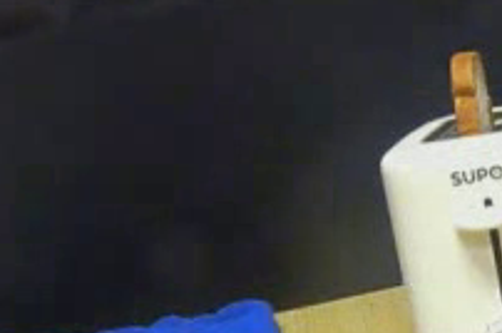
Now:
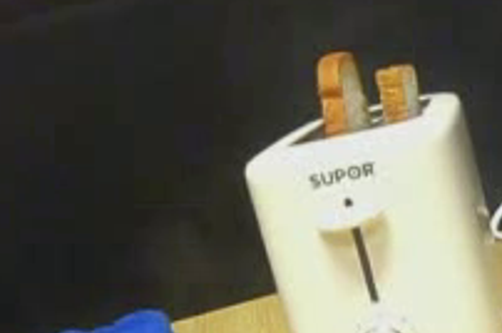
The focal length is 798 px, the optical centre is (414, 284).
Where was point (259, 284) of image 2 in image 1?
[374, 279]
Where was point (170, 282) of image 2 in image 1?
[268, 272]
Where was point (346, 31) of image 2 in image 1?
[468, 30]
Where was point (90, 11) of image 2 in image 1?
out of view
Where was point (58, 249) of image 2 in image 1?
[164, 235]
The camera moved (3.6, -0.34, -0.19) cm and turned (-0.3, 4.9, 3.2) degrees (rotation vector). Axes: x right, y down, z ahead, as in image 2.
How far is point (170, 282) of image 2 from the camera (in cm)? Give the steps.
Same point in image 1: (268, 272)
Lens distortion: too large to triangulate
Estimated depth: about 68.2 cm
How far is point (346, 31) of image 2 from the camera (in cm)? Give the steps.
Same point in image 1: (468, 30)
Lens distortion: too large to triangulate
Estimated depth: about 61.9 cm
